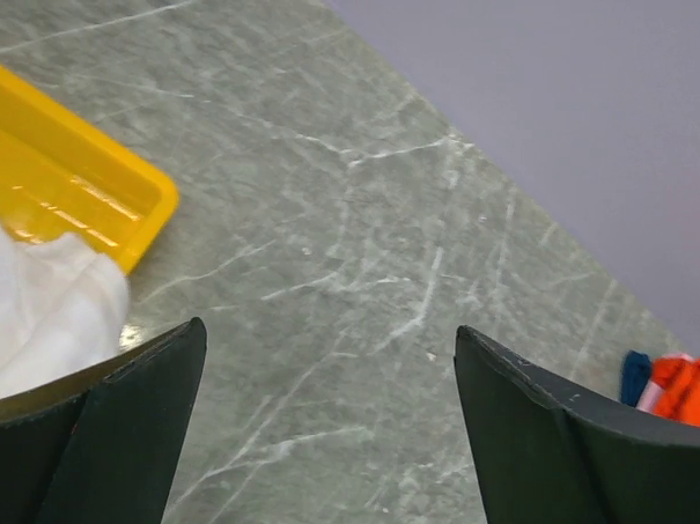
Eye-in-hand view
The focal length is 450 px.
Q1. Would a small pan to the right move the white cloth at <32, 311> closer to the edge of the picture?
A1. yes

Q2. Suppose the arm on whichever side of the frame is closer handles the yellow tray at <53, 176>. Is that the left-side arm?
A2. yes

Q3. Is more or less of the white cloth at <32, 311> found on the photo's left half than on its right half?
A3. more

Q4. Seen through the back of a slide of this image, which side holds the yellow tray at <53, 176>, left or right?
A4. right

